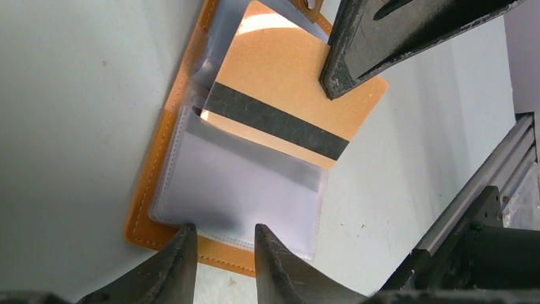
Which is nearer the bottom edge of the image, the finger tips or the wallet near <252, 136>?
the finger tips
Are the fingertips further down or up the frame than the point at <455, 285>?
up
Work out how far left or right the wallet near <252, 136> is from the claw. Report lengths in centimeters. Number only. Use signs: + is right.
+1.4
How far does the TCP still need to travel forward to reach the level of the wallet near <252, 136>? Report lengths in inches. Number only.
1.6
